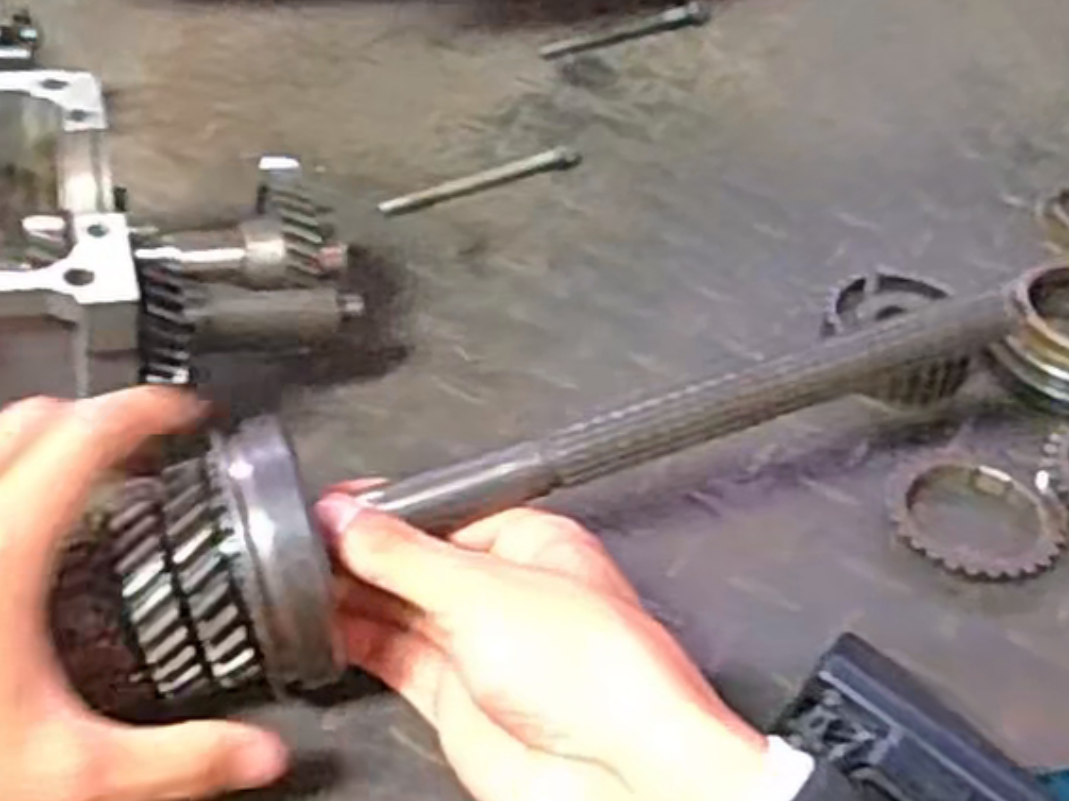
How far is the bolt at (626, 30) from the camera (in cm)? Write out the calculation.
Opposite edges: (539, 53), (709, 10)
True span ~ 9.9 cm
Apparent span = sqrt((709 - 539)**2 + (53 - 10)**2) = 175 px
Focal length ~ 1290 px
Depth = focal length * true span / apparent span = 1290 * 9.9 / 175 = 73.0 cm
